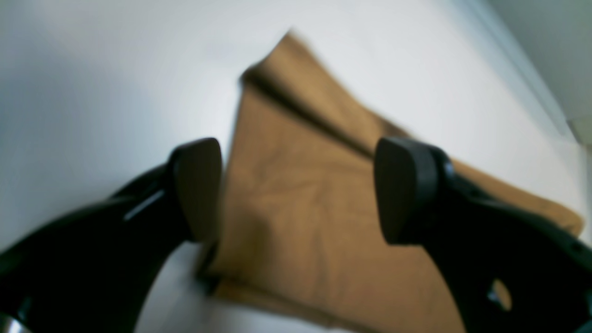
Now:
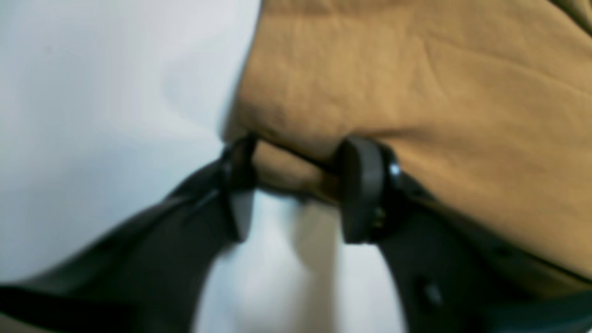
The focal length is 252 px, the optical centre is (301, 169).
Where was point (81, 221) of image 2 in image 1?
out of view
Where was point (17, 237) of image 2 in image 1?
out of view
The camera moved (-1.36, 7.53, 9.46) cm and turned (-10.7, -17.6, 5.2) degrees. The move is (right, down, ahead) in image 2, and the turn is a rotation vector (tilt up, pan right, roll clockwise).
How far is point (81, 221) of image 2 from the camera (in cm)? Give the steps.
Same point in image 1: out of view, so can't triangulate
Depth by eye ~ 10.3 cm
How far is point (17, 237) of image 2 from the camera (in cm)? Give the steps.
Same point in image 1: out of view, so can't triangulate
Depth by eye ~ 10.0 cm
